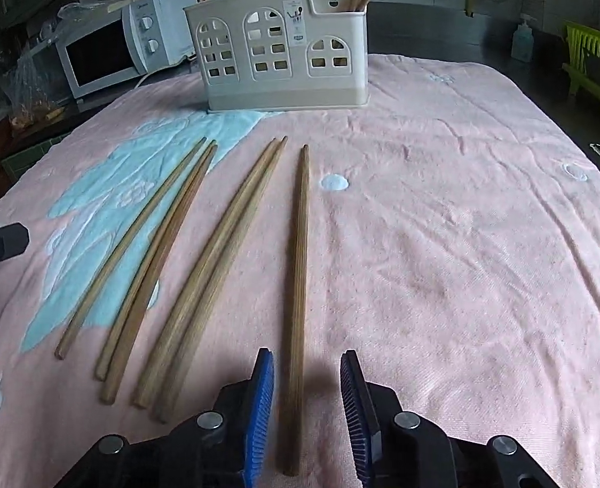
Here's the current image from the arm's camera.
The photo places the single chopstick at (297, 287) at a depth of 6 in.
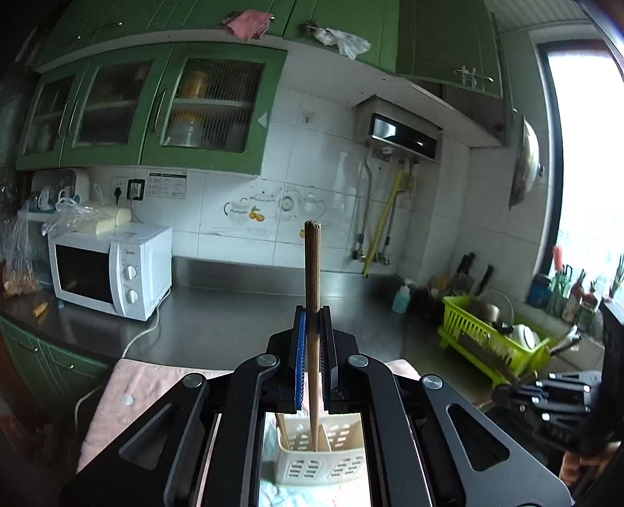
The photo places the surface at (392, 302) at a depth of 44 in.
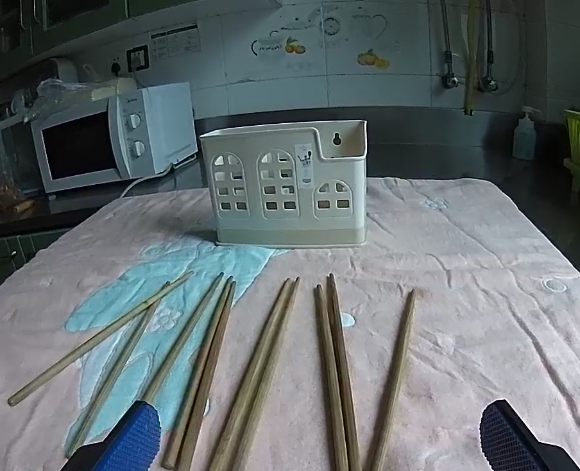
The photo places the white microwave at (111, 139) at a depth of 38 in.
